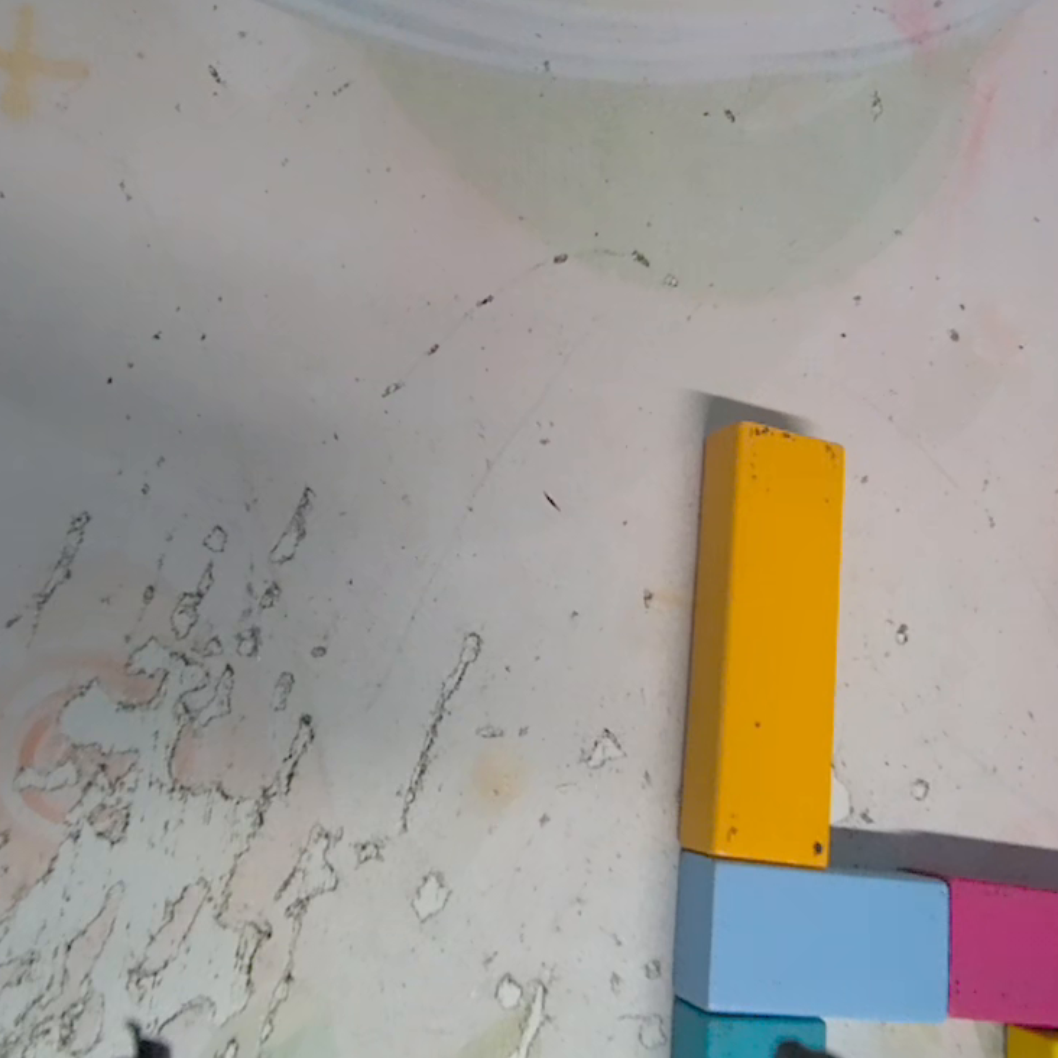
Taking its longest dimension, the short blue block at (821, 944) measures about 6.3 centimeters.
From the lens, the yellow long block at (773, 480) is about 21.9 centimeters away.
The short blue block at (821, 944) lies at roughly 20.7 centimeters from the camera.
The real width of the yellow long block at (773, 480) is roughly 3.3 centimeters.
